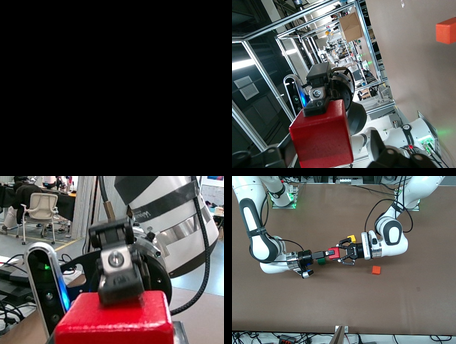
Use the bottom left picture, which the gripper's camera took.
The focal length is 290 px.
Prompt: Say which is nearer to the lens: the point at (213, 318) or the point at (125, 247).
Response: point at (125, 247)

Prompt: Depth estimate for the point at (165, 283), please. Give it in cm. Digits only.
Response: 33.9

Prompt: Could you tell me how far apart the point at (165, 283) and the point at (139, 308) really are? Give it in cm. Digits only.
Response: 21.0

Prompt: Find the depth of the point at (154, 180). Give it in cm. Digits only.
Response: 40.4

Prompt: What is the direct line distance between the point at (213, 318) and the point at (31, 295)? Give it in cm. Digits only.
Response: 67.5

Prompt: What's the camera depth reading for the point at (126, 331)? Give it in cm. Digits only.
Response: 11.9

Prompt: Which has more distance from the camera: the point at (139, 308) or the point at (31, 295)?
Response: point at (31, 295)

